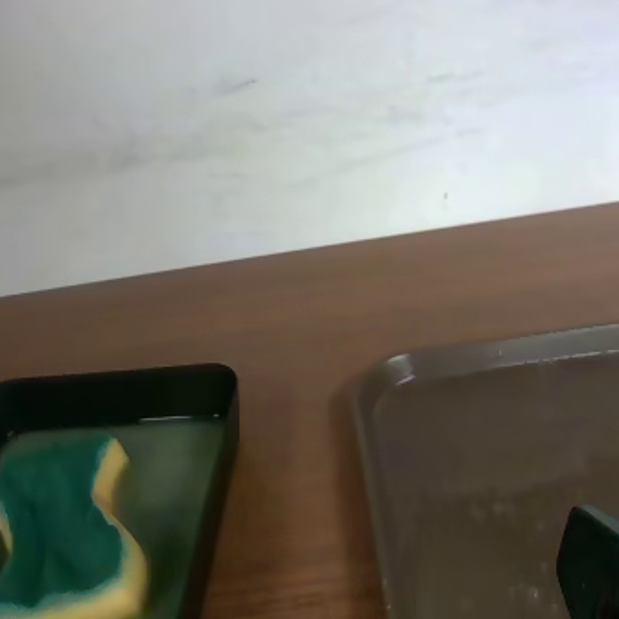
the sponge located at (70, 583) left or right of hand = left
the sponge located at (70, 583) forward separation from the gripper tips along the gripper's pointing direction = 12 centimeters
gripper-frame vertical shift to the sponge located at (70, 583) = down by 14 centimeters
